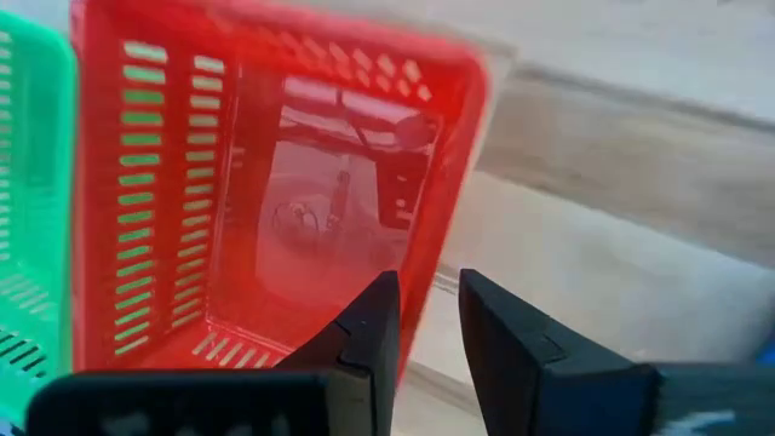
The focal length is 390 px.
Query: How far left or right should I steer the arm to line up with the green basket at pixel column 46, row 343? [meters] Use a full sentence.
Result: The left/right gap between the gripper fingers and the green basket at pixel column 46, row 343 measures 0.172 meters to the left.
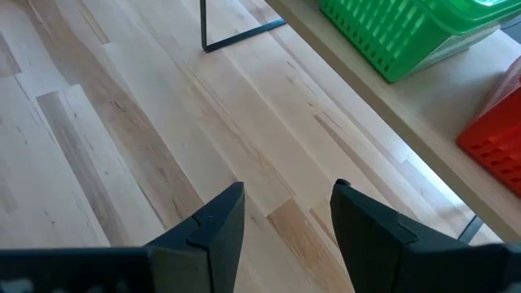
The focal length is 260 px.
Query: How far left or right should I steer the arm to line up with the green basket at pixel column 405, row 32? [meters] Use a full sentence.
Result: The left/right gap between the gripper fingers and the green basket at pixel column 405, row 32 measures 0.077 meters to the right.
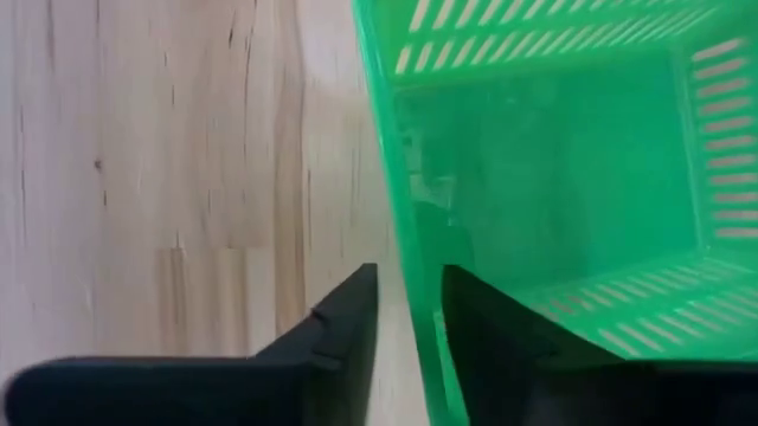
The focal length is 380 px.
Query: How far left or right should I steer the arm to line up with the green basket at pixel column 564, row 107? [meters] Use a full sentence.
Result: The left/right gap between the gripper fingers and the green basket at pixel column 564, row 107 measures 0.061 meters to the right.
